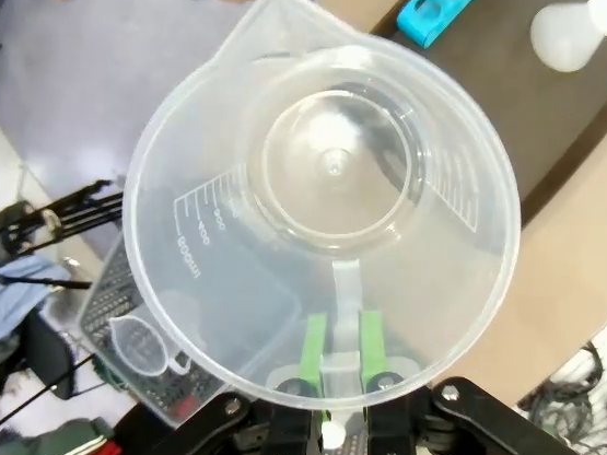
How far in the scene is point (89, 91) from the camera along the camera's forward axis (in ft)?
5.316

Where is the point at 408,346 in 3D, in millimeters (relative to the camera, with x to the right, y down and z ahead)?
(30, 34, 107)

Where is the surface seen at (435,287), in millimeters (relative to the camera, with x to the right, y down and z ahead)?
(42, 19, 120)

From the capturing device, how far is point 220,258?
137 millimetres

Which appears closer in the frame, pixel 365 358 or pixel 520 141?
pixel 365 358

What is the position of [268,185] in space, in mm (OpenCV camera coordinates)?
(-16, -19, 178)

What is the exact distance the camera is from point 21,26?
165.1 cm

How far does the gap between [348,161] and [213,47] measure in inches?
57.73

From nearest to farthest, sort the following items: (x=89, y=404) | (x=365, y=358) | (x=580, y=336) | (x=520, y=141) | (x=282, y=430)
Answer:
(x=282, y=430) < (x=365, y=358) < (x=520, y=141) < (x=580, y=336) < (x=89, y=404)

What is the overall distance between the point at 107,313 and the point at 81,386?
182.7 cm

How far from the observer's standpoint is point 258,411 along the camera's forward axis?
10.0cm

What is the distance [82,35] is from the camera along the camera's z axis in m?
1.563

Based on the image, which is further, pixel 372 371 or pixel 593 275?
pixel 593 275

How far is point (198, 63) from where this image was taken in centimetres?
145.6

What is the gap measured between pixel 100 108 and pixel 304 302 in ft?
6.062

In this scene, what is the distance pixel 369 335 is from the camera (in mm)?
119

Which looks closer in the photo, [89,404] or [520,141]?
[520,141]

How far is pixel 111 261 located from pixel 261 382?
443mm

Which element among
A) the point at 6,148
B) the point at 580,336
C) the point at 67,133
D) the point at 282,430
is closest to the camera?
the point at 282,430

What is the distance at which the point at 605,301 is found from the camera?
438 millimetres

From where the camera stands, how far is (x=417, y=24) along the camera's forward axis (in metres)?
0.373

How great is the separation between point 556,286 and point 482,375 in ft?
0.552

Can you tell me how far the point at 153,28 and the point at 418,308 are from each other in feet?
5.702
